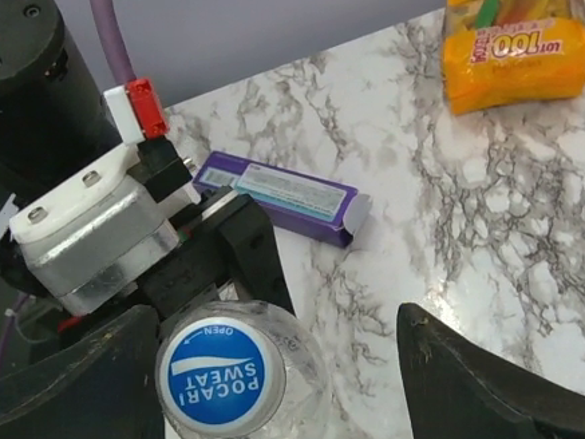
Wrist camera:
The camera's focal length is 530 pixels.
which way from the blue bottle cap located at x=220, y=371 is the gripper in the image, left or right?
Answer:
right
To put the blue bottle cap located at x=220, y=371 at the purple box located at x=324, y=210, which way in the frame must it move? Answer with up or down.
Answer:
up
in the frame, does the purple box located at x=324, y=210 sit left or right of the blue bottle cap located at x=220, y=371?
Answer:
right
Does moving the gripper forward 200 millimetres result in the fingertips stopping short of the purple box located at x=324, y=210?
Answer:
yep
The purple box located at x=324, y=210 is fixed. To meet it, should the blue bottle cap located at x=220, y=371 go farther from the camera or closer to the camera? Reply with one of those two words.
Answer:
farther
